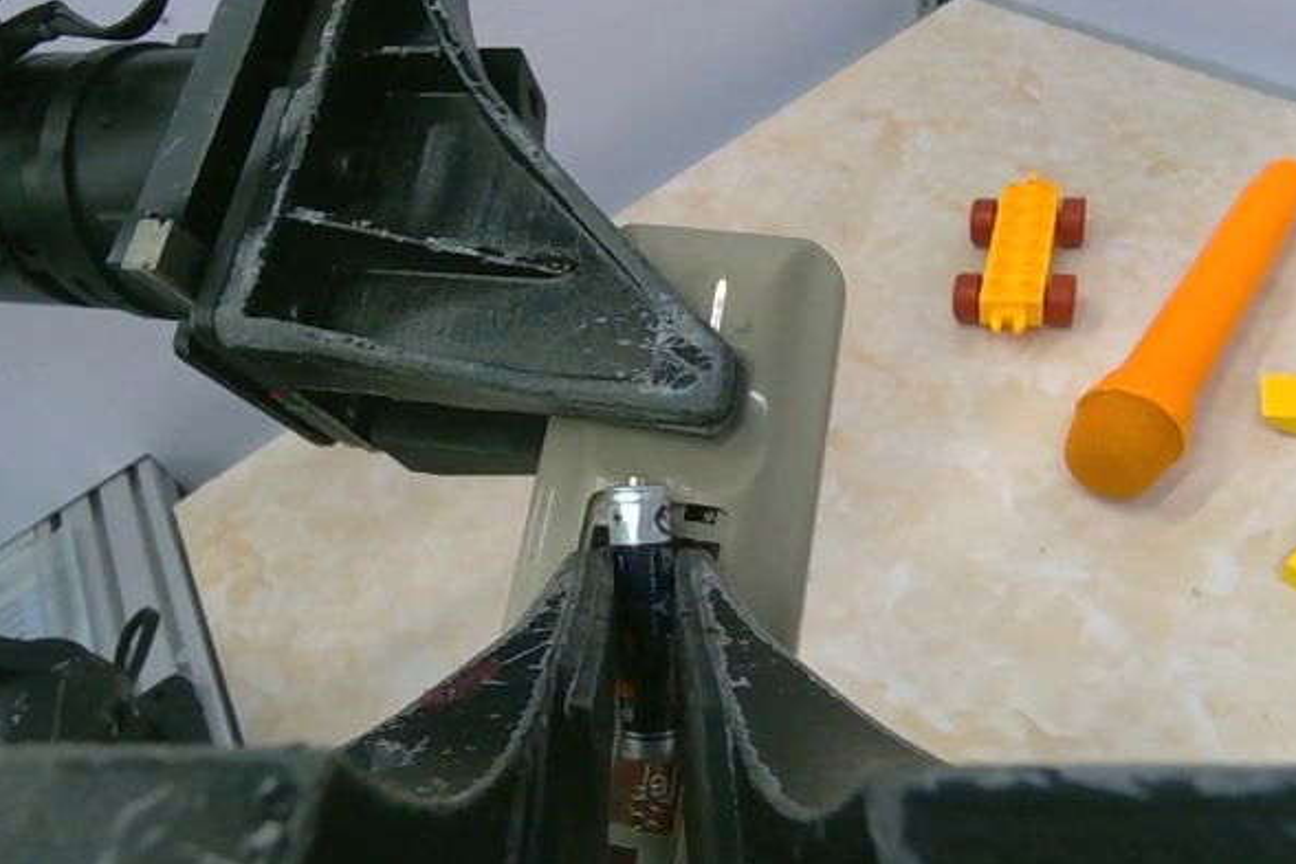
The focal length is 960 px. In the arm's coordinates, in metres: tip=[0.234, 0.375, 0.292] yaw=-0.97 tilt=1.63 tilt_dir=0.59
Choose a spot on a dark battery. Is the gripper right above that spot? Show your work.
Dark battery: at (641, 643)
Going straight down, the gripper lands at: (641, 570)
Offset right in the picture ≈ 0.001 m
Offset up in the picture ≈ -0.016 m
Picture right, in the arm's axes = (cos(yaw), sin(yaw)) = (cos(-0.97), sin(-0.97)) = (0.565, -0.825)
Picture up, in the arm's axes = (-sin(yaw), cos(yaw)) = (0.825, 0.565)
Move = offset right × picture right + offset up × picture up = 0.001 × (0.565, -0.825) + (-0.016) × (0.825, 0.565) = (-0.013, -0.010) m
Target = tip + move = (0.234, 0.375) + (-0.013, -0.010) = (0.221, 0.365) m
Distance to move = √((-0.013)² + (-0.010)²) = 0.016 m
Lined up (within 0.02 m)? 0.016 < 0.02, so yes
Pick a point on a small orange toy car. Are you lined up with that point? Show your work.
Small orange toy car: at (1017, 260)
Going straight down, the gripper lands at: (641, 570)
Offset right in the picture ≈ 0.137 m
Offset up in the picture ≈ 0.336 m
Picture right, in the arm's axes = (cos(yaw), sin(yaw)) = (cos(-0.97), sin(-0.97)) = (0.565, -0.825)
Picture up, in the arm's axes = (-sin(yaw), cos(yaw)) = (0.825, 0.565)
Move = offset right × picture right + offset up × picture up = 0.137 × (0.565, -0.825) + 0.336 × (0.825, 0.565) = (0.355, 0.077) m
Target = tip + move = (0.234, 0.375) + (0.355, 0.077) = (0.589, 0.452) m
Distance to move = √(0.355² + 0.077²) = 0.363 m
Lined up (within 0.02 m)? 0.363 ≥ 0.02, so no
